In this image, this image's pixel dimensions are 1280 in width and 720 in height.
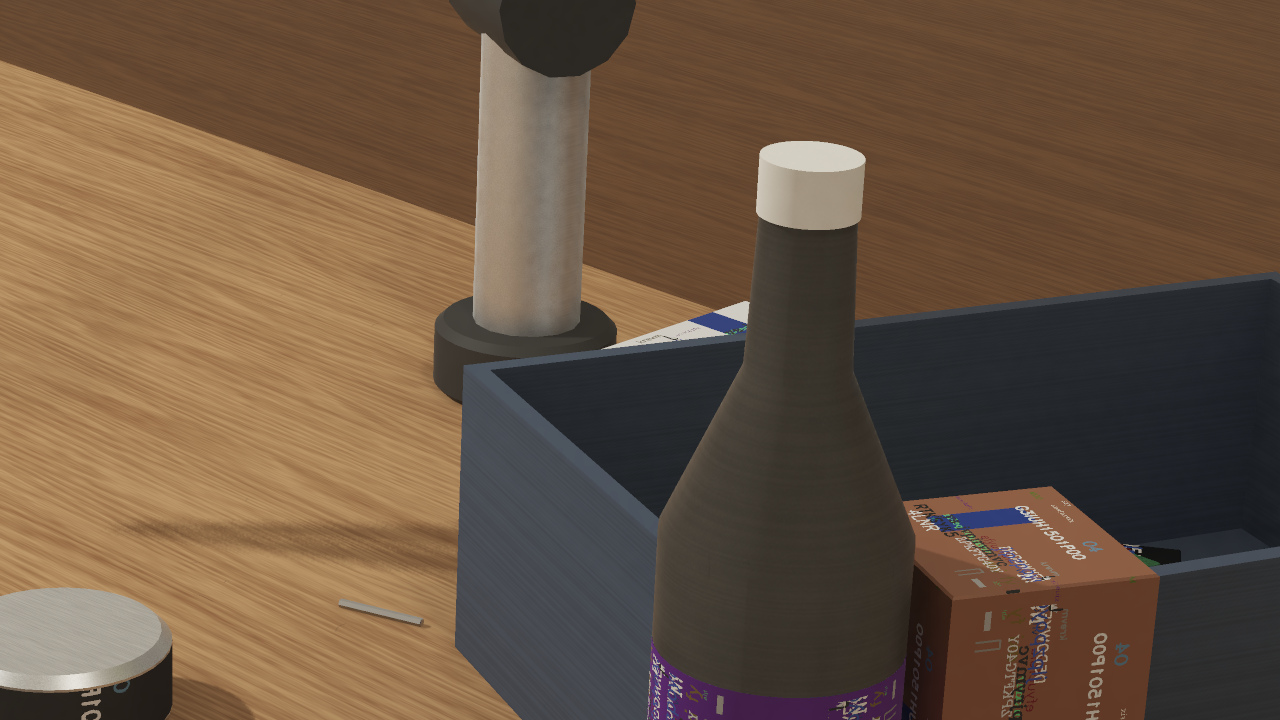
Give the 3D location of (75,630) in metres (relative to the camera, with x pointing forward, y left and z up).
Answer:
(1.234, 0.211, -0.101)

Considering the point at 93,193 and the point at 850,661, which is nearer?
the point at 850,661

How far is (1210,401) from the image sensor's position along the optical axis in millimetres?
1431

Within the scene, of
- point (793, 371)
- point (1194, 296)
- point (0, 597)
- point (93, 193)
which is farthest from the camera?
point (93, 193)

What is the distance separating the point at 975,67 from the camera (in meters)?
4.981

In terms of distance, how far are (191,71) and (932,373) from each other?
3.502 metres

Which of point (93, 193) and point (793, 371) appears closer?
point (793, 371)

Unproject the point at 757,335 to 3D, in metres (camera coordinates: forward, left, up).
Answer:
(0.941, -0.034, 0.007)

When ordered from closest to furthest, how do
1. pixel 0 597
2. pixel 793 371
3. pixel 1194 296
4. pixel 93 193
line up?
pixel 793 371
pixel 0 597
pixel 1194 296
pixel 93 193

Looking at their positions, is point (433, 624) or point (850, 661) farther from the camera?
point (433, 624)

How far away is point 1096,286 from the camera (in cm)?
404.2

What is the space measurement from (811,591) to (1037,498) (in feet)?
0.433

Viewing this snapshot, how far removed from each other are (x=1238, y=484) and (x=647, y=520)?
1.334ft

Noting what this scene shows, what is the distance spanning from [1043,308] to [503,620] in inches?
10.80

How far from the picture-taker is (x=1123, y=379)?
4.613 ft

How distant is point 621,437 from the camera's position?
51.51 inches

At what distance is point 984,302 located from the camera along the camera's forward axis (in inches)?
156.12

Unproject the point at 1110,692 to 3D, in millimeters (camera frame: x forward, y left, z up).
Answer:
(999, -142, -101)

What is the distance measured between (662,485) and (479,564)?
0.088m

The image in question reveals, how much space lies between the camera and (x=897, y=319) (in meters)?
1.350

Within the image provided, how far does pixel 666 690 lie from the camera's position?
969 mm

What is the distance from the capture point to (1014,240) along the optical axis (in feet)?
13.771

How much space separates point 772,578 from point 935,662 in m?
0.074
